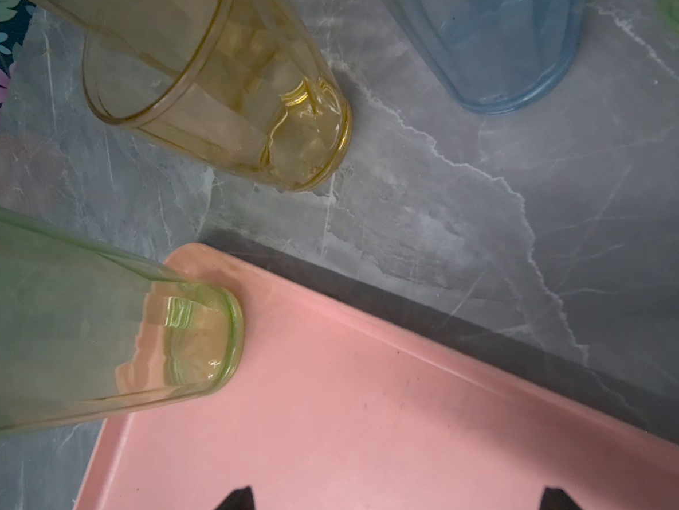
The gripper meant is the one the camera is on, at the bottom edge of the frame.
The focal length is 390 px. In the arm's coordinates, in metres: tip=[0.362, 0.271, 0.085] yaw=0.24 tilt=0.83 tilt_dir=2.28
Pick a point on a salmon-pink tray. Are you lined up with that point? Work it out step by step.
Salmon-pink tray: pixel (396, 451)
Spot straight below the gripper: (464, 463)
Error right in the image ~ -0.030 m
Error up in the image ~ 0.002 m
Image right, in the arm's axes = (cos(yaw), sin(yaw)) = (cos(0.24), sin(0.24)) = (0.971, 0.238)
Image up, in the arm's axes = (-sin(yaw), cos(yaw)) = (-0.238, 0.971)
Move = error right * image right + error up * image up = -0.030 * (0.971, 0.238) + 0.002 * (-0.238, 0.971) = (-0.030, -0.005) m
Target = tip + move = (0.362, 0.271) + (-0.030, -0.005) = (0.332, 0.266) m
Length of the move = sqrt((-0.030)**2 + (-0.005)**2) = 0.030 m
Lined up (within 0.02 m)? 0.030 >= 0.02, so no
